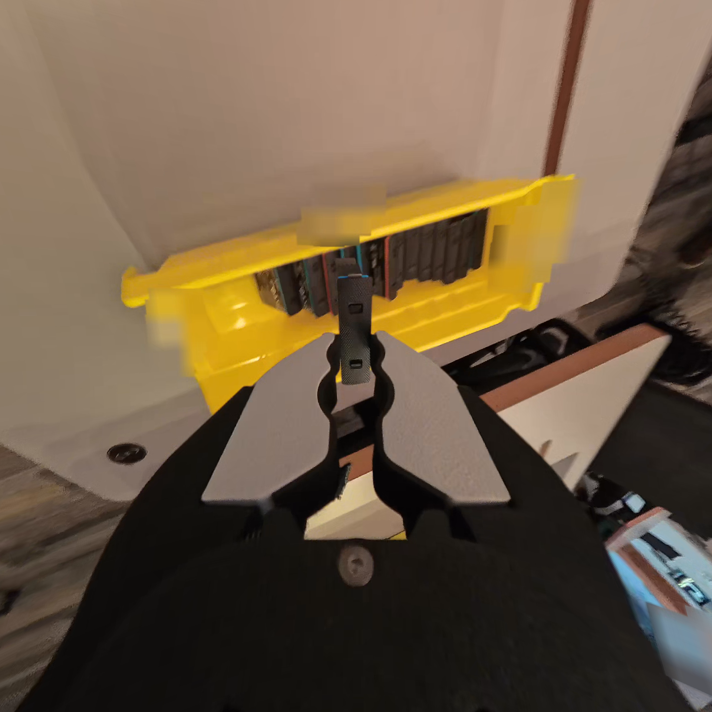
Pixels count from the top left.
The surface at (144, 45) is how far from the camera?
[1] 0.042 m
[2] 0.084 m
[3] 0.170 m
[3] 0.170 m
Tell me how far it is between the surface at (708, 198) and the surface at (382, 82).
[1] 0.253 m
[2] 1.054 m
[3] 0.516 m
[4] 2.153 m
[4] 2.153 m
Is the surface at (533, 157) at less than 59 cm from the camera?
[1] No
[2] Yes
[2] Yes
